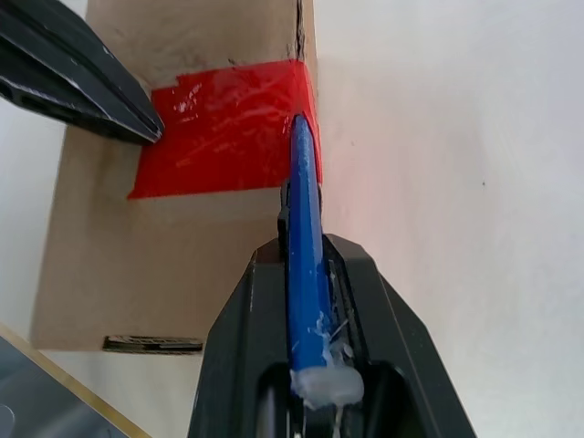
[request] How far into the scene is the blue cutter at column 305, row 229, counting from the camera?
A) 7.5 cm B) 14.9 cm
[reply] A)
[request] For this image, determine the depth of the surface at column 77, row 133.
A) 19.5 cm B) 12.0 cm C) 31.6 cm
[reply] B)
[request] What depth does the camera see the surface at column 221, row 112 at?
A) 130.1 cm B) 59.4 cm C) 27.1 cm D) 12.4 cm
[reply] D)
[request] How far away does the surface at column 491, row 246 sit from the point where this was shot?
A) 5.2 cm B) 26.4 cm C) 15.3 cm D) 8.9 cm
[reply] C)
